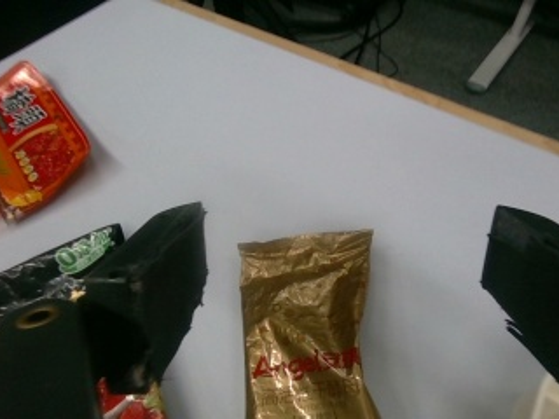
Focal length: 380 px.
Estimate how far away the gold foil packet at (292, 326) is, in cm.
23.5
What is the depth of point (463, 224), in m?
0.29
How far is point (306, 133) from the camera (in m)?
0.36
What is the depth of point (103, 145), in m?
0.36
